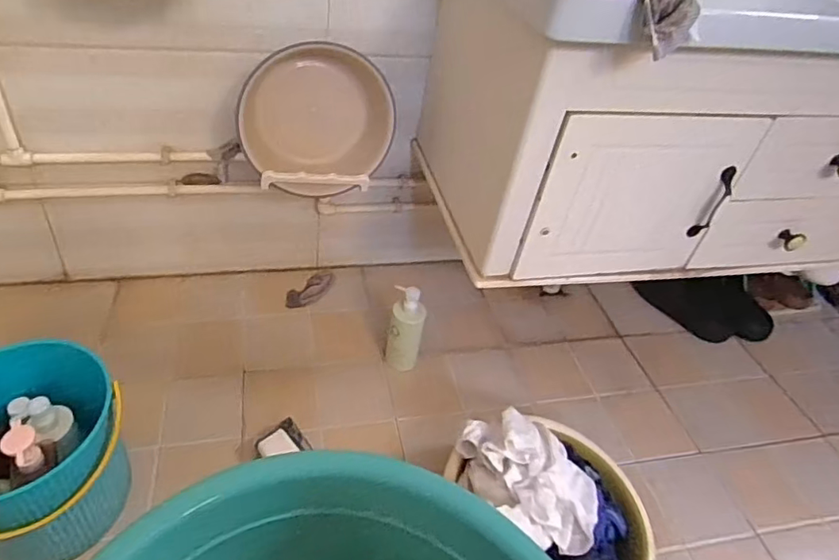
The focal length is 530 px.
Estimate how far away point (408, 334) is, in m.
1.099
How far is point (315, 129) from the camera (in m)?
0.963
